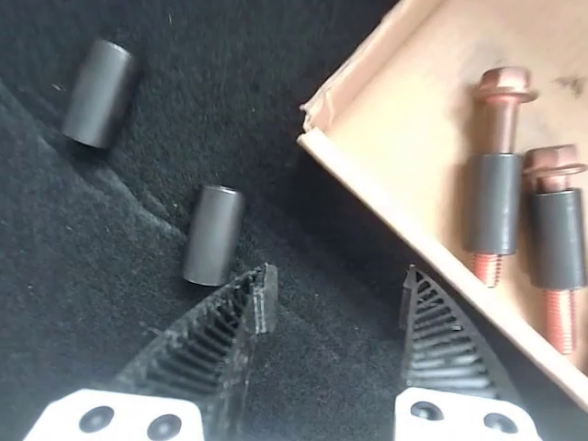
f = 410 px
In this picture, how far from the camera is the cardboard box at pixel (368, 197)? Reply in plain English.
Roughly 0.123 m from the viewpoint.
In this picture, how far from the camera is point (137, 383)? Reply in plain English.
Roughly 0.085 m from the viewpoint.
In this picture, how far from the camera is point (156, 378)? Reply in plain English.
Roughly 0.087 m from the viewpoint.
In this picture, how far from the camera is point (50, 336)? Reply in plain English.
Roughly 0.161 m from the viewpoint.
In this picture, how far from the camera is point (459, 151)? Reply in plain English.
Roughly 0.158 m from the viewpoint.
